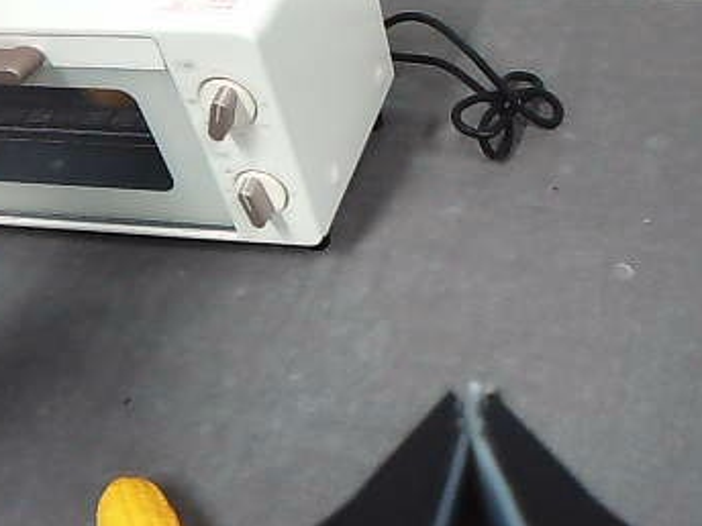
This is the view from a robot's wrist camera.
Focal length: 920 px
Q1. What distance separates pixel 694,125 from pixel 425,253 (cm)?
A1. About 25.4 centimeters, straight-line.

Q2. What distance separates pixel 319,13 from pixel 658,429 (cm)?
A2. About 35.5 centimeters, straight-line.

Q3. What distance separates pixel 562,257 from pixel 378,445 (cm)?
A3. About 19.4 centimeters, straight-line.

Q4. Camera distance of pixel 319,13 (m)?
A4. Pixel 319,13 sits about 0.634 meters away.

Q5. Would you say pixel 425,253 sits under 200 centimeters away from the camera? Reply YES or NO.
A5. YES

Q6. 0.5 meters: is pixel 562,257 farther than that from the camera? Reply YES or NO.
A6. YES

